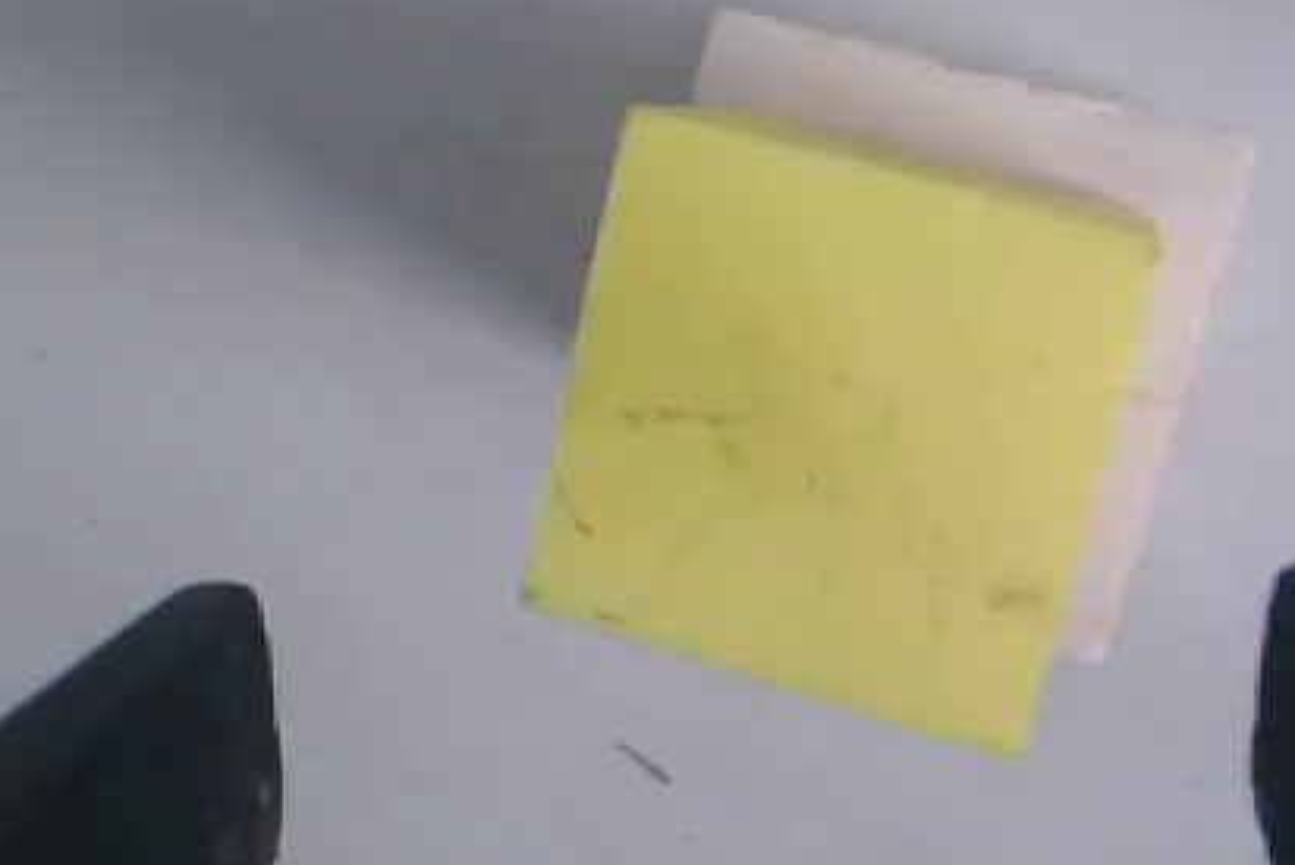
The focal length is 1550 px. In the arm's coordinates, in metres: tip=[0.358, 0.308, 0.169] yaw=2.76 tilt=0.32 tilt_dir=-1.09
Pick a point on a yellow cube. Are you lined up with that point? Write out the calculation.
Yellow cube: pixel (853, 372)
Where the gripper would land: (868, 498)
Offset right in the image ≈ -0.002 m
Offset up in the image ≈ 0.014 m
Image right, in the arm's axes = (cos(yaw), sin(yaw)) = (cos(2.76), sin(2.76)) = (-0.928, 0.372)
Image up, in the arm's axes = (-sin(yaw), cos(yaw)) = (-0.372, -0.928)
Move = offset right × image right + offset up × image up = -0.002 × (-0.928, 0.372) + 0.014 × (-0.372, -0.928) = (-0.003, -0.014) m
New position = tip + move = (0.358, 0.308) + (-0.003, -0.014) = (0.355, 0.294) m
Length of the move = √((-0.003)² + (-0.014)²) = 0.014 m
Lined up (within 0.02 m)? 0.014 < 0.02, so yes
